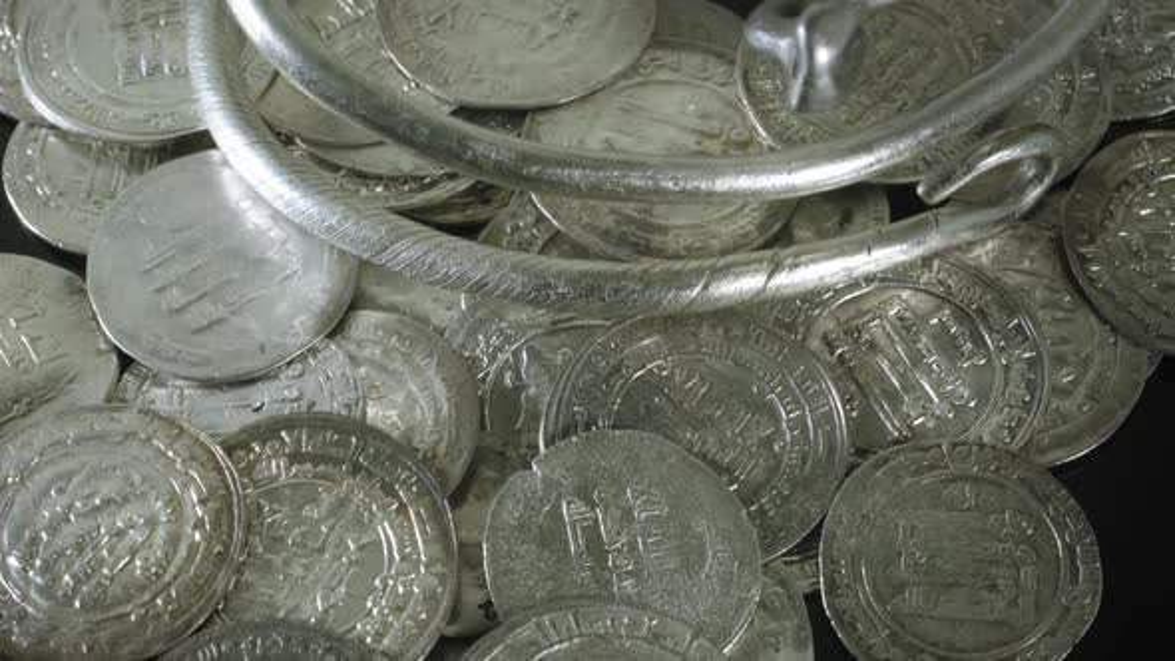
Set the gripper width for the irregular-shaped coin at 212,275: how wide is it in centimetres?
It measures about 2.6 centimeters.
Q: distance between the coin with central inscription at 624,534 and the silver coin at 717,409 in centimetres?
Roughly 1.7 centimeters in a straight line.
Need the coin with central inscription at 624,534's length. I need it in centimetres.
close to 2.6 centimeters
